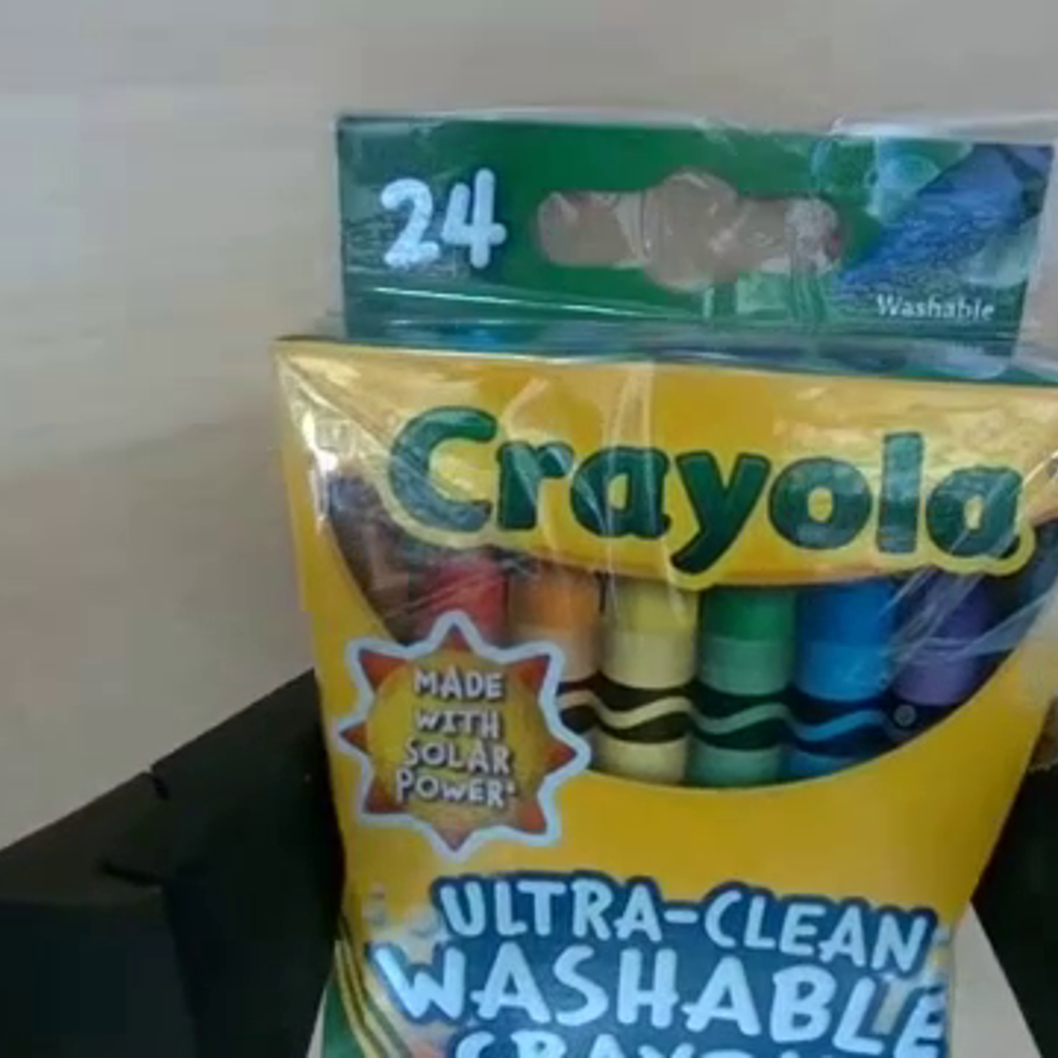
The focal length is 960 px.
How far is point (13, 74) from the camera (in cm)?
8.9
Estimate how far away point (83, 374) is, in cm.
10.0
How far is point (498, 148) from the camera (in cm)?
7.7
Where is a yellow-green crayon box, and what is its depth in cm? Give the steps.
Position in the image: (709, 556)
Endpoints: (323, 684), (1051, 700)
Span in the image = sqrt((1051 - 323)^2 + (700 - 684)^2) = 728 px
Physical span: about 5.8 cm
Depth = focal length * physical span / span in the image = 960 * 5.8 / 728 = 7.6 cm
